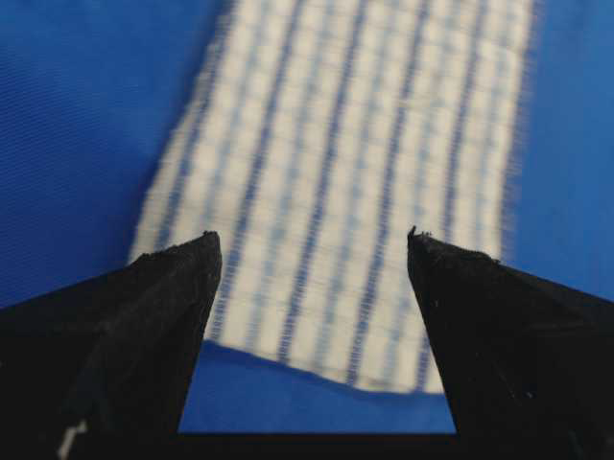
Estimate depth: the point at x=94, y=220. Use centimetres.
~23.5 cm

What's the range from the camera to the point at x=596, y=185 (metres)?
~0.288 m

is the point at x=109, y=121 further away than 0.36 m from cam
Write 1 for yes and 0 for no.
0

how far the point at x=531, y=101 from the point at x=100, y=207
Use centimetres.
~20.3 cm

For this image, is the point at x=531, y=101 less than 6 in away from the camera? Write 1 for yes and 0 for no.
0

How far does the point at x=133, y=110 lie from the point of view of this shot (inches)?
~9.7 in

